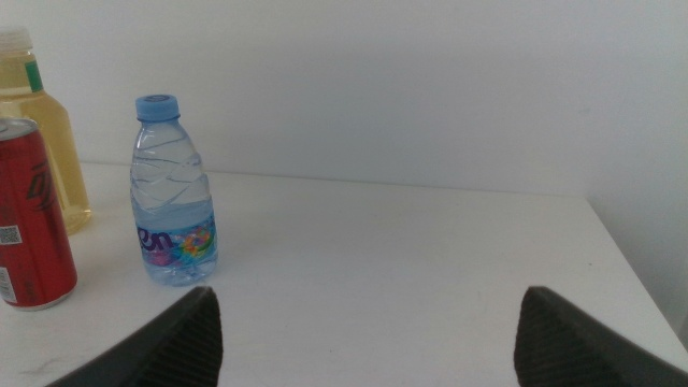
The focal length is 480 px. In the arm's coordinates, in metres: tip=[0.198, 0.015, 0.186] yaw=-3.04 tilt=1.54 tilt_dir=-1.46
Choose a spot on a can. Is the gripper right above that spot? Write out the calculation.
Can: at (37, 261)
Going straight down, the gripper lands: below the picture
Gap right in the picture ≈ -0.254 m
Gap up in the picture ≈ 0.242 m
Picture right, in the arm's axes = (cos(yaw), sin(yaw)) = (cos(-3.04), sin(-3.04)) = (-0.995, -0.101)
Picture up, in the arm's axes = (-sin(yaw), cos(yaw)) = (0.101, -0.995)
Move = gap right * picture right + gap up * picture up = -0.254 * (-0.995, -0.101) + 0.242 * (0.101, -0.995) = (0.277, -0.215) m
Target = tip + move = (0.198, 0.015) + (0.277, -0.215) = (0.475, -0.200) m
Distance to move = sqrt(0.277^2 + (-0.215)^2) = 0.351 m
Lined up (within 0.02 m)? 0.351 >= 0.02, so no
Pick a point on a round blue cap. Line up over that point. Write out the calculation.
Round blue cap: at (156, 106)
Going straight down, the gripper lands: below the picture
Gap right in the picture ≈ -0.154 m
Gap up in the picture ≈ 0.280 m
Picture right, in the arm's axes = (cos(yaw), sin(yaw)) = (cos(-3.04), sin(-3.04)) = (-0.995, -0.101)
Picture up, in the arm's axes = (-sin(yaw), cos(yaw)) = (0.101, -0.995)
Move = gap right * picture right + gap up * picture up = -0.154 * (-0.995, -0.101) + 0.280 * (0.101, -0.995) = (0.182, -0.263) m
Target = tip + move = (0.198, 0.015) + (0.182, -0.263) = (0.380, -0.248) m
Distance to move = sqrt(0.182^2 + (-0.263)^2) = 0.320 m
Lined up before the move (within 0.02 m)? 0.320 >= 0.02, so no
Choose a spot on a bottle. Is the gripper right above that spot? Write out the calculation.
Bottle: at (170, 189)
Going straight down, the gripper lands: below the picture
Gap right in the picture ≈ -0.150 m
Gap up in the picture ≈ 0.274 m
Picture right, in the arm's axes = (cos(yaw), sin(yaw)) = (cos(-3.04), sin(-3.04)) = (-0.995, -0.101)
Picture up, in the arm's axes = (-sin(yaw), cos(yaw)) = (0.101, -0.995)
Move = gap right * picture right + gap up * picture up = -0.150 * (-0.995, -0.101) + 0.274 * (0.101, -0.995) = (0.177, -0.257) m
Target = tip + move = (0.198, 0.015) + (0.177, -0.257) = (0.375, -0.242) m
Distance to move = sqrt(0.177^2 + (-0.257)^2) = 0.312 m
Lined up (within 0.02 m)? 0.312 >= 0.02, so no
